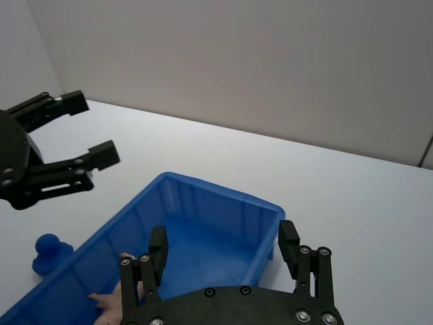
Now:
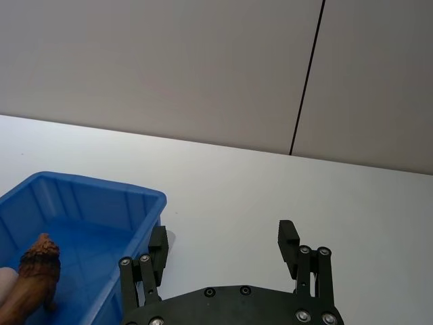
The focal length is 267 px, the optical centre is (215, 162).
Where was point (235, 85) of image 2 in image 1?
[360, 86]
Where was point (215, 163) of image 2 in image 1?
[327, 171]
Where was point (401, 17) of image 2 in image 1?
out of view
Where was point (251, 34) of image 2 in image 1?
[391, 26]
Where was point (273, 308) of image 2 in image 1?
on the gripper
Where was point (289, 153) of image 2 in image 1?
[419, 164]
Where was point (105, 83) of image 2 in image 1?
[217, 81]
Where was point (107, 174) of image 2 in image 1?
[217, 173]
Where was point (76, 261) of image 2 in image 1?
[194, 260]
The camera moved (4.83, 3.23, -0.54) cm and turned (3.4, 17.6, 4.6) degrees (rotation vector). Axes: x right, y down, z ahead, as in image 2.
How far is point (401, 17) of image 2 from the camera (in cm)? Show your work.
Match in image 1: out of view, so can't triangulate
Depth by eye ~ 39.1 cm
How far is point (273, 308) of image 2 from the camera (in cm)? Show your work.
Match in image 1: it moves with the camera, so can't triangulate
Depth by eye ~ 10.3 cm
